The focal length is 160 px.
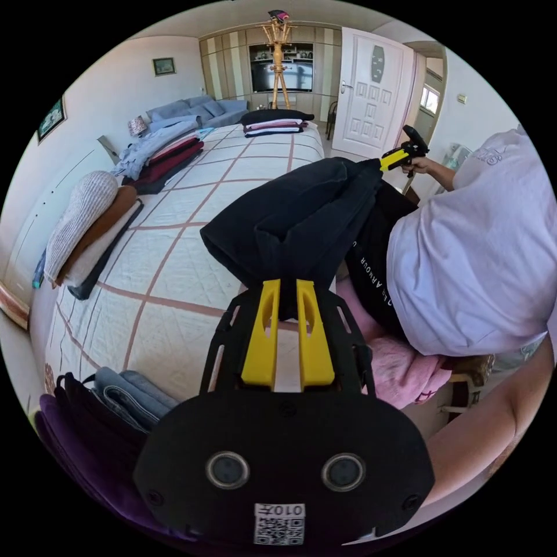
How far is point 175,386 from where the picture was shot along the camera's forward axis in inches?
7.22

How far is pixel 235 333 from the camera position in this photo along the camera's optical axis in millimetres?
81

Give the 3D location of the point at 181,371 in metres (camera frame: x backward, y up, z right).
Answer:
(-0.193, -0.127, -0.144)

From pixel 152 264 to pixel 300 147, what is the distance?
68.9cm

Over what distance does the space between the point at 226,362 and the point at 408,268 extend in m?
0.324

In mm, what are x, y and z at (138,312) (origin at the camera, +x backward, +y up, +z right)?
(-239, -54, -270)

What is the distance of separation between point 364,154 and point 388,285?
252.9 centimetres

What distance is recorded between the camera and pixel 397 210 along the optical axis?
1.274 ft

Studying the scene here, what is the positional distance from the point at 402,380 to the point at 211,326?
391 mm

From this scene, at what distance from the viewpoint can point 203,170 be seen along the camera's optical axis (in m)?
0.462

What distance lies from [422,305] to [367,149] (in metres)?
2.566

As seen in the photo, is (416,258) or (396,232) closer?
(416,258)

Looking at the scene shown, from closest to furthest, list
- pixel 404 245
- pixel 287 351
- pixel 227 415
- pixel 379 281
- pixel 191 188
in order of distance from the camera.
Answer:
pixel 227 415 < pixel 287 351 < pixel 404 245 < pixel 379 281 < pixel 191 188

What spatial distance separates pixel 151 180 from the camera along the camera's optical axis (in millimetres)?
398

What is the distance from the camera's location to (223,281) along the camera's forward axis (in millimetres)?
254

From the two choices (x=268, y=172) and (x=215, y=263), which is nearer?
(x=215, y=263)

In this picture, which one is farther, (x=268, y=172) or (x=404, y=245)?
(x=268, y=172)

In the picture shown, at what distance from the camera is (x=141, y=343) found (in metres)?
0.214

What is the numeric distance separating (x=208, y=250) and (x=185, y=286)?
0.244ft

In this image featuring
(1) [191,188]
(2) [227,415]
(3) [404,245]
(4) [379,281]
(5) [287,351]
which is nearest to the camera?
(2) [227,415]

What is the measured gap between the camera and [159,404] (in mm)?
129

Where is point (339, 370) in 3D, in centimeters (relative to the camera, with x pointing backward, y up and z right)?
(-6.3, -3.8, 2.6)

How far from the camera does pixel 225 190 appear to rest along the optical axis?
0.380m
